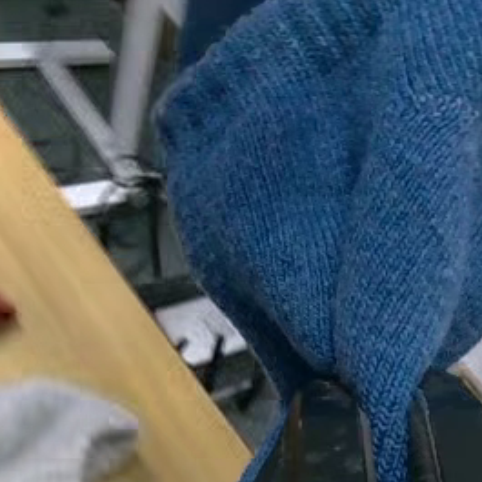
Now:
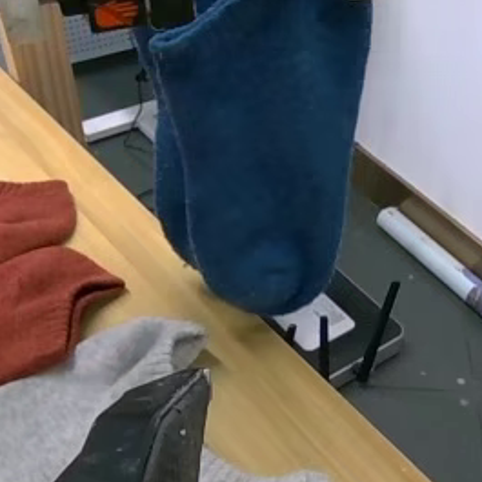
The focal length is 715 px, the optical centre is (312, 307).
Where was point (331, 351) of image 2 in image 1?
[220, 367]
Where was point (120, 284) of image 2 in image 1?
[10, 314]
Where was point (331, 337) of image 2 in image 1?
[224, 353]
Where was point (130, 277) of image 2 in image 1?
[26, 303]
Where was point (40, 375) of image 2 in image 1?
out of view
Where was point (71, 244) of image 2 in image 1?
out of view
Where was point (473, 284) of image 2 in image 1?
hidden
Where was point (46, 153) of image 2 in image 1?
out of view
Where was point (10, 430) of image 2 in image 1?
out of view
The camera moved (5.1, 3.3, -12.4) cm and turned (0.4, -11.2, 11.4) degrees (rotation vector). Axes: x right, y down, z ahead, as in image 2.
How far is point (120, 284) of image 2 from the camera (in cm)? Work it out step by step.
Match in image 1: (10, 314)
Lens distortion: small
Without the rotation = (10, 314) rotated by (-0.4, 11.2, -11.4) degrees = (170, 361)
Shift in y = 361 - 284 = 77 px
Pixels from centre = 361 - 307 = 54 px
Depth = (focal length * move down - pixels from centre * move ahead) / shift = (715 * 3.3 - 54 * (-12.4)) / 77 = (2359.5 - (-669.6)) / 77 = 3029.1 / 77 = 39.3 cm
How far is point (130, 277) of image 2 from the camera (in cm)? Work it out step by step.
Match in image 1: (26, 303)
Lens distortion: small
Without the rotation = (26, 303) rotated by (-0.4, 11.2, -11.4) degrees = (182, 348)
Shift in y = 348 - 277 = 71 px
Pixels from centre = 348 - 307 = 41 px
Depth = (focal length * move down - pixels from centre * move ahead) / shift = (715 * 3.3 - 41 * (-12.4)) / 71 = (2359.5 - (-508.4)) / 71 = 2867.9 / 71 = 40.4 cm
